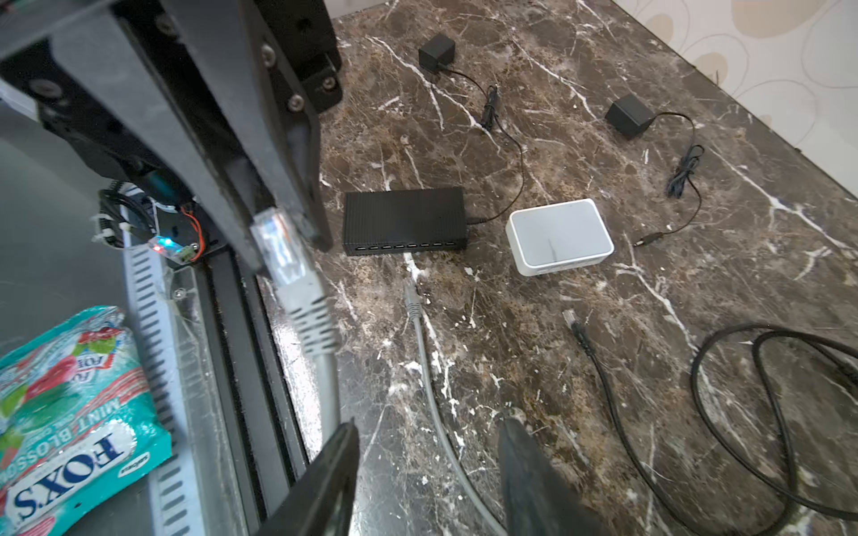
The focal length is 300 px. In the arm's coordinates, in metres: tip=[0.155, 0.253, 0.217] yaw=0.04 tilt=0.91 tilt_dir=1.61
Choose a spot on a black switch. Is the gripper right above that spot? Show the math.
Black switch: at (403, 218)
Going straight down, the gripper lands at: (426, 423)
Error right in the picture: about -0.025 m
Error up in the picture: about 0.196 m
Picture right, in the arm's axes = (cos(yaw), sin(yaw)) = (cos(0.04), sin(0.04)) = (0.999, 0.040)
Picture up, in the arm's axes = (-sin(yaw), cos(yaw)) = (-0.040, 0.999)
Move = error right * picture right + error up * picture up = -0.025 * (0.999, 0.040) + 0.196 * (-0.040, 0.999) = (-0.033, 0.195) m
Target = tip + move = (0.155, 0.253) + (-0.033, 0.195) = (0.122, 0.448) m
Distance to move = sqrt((-0.033)^2 + 0.195^2) = 0.198 m
Lined up (within 0.02 m)? 0.198 >= 0.02, so no
